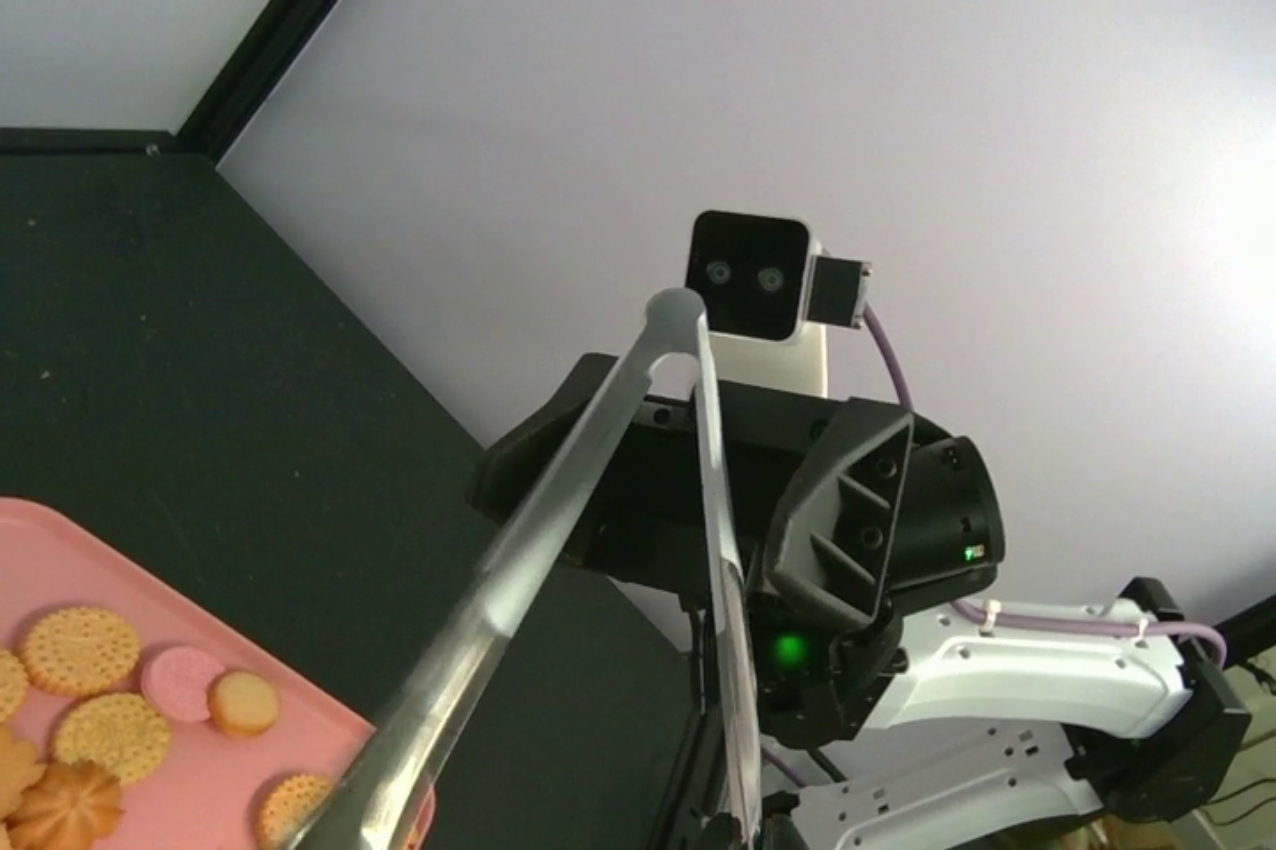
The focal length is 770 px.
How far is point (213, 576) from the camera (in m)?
0.48
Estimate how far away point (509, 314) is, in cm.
76.7
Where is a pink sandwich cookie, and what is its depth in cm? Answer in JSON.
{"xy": [179, 673], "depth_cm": 41.9}
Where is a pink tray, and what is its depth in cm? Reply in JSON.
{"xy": [190, 806], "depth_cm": 39.3}
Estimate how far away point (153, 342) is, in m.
0.54
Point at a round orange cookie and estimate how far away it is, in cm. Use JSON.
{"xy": [80, 645], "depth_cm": 39.0}
